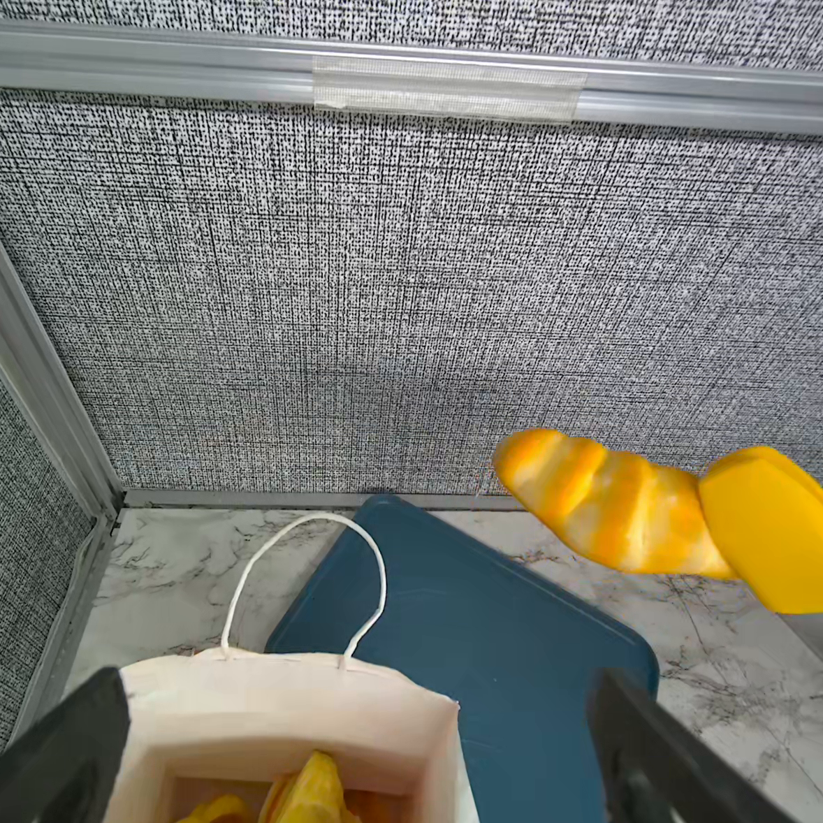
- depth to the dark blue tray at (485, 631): 0.53 m
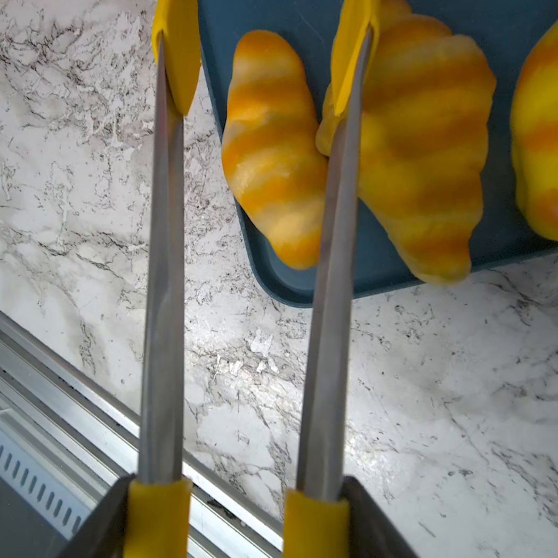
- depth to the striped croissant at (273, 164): 0.20 m
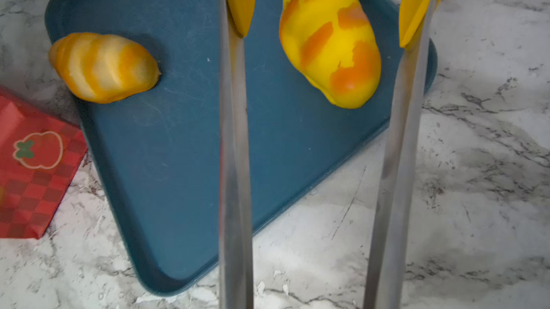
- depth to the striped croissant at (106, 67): 0.21 m
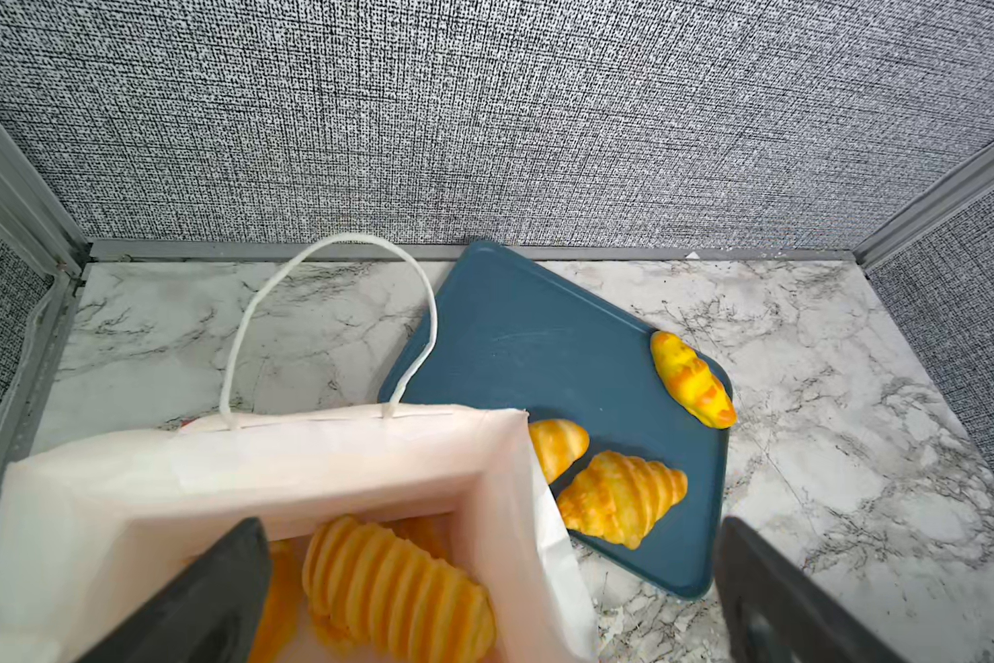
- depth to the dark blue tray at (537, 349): 0.53 m
